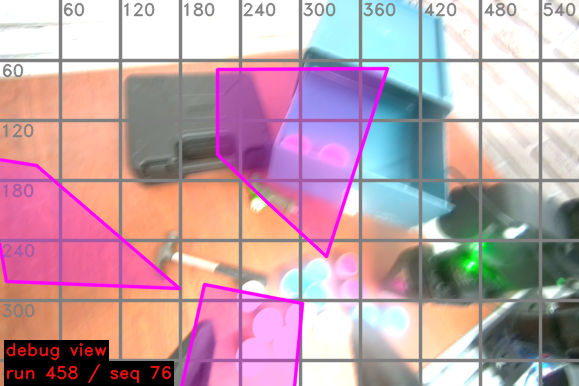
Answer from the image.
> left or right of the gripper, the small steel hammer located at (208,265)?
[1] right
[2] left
2
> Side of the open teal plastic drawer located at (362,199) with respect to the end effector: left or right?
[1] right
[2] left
1
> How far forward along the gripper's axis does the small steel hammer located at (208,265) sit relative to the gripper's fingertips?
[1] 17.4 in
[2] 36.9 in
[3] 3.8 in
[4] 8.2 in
4
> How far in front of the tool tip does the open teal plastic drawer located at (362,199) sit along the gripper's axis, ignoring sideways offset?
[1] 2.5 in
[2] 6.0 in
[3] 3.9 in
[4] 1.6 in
2
